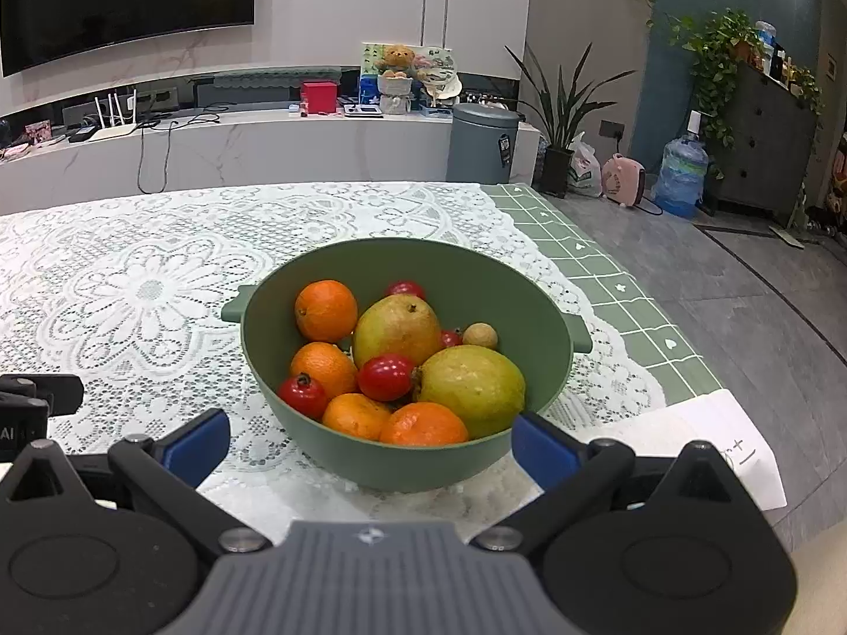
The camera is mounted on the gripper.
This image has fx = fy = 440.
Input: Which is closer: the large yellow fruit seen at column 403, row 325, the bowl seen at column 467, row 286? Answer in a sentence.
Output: That's the large yellow fruit.
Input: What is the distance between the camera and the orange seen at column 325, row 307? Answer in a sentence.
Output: It's roughly 28.5 centimeters from the lens.
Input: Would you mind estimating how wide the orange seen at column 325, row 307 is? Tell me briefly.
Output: Around 4.2 centimeters across.
